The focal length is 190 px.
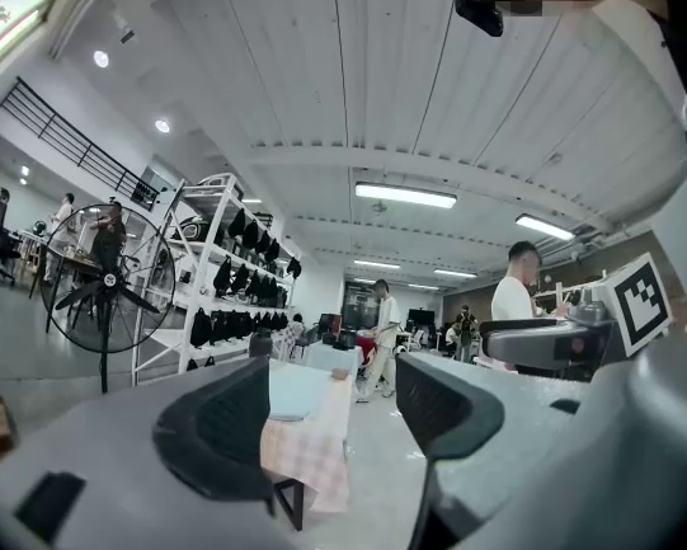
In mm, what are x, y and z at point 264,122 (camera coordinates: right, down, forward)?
(-851, -1661, 1632)

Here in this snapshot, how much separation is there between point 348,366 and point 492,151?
9.775 ft

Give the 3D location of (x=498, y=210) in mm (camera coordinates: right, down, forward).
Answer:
(2449, -980, 2465)

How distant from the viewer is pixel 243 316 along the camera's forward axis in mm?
1689

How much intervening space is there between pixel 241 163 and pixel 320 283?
182.54 inches

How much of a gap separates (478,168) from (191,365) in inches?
130.40

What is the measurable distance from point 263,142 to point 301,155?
1.836 ft

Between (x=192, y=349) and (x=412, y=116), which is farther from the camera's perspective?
(x=412, y=116)

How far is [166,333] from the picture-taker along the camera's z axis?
1282 millimetres

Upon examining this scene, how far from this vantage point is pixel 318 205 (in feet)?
11.094

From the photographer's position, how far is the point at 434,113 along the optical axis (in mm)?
1317

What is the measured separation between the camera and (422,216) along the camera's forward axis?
318.7cm

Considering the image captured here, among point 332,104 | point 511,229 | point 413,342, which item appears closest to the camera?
point 332,104

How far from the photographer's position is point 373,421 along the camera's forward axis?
188.8 cm

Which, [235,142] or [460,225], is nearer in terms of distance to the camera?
[235,142]

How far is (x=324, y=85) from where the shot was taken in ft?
3.959

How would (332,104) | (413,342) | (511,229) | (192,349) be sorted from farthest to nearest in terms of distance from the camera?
1. (413,342)
2. (511,229)
3. (332,104)
4. (192,349)

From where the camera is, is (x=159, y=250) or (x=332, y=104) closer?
(x=159, y=250)

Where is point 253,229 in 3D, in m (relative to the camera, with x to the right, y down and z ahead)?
(-0.821, -0.412, 1.606)

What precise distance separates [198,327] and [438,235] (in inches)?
162.20

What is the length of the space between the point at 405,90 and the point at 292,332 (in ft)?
11.958

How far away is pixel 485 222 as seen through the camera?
2.908 metres

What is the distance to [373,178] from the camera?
243.4 centimetres
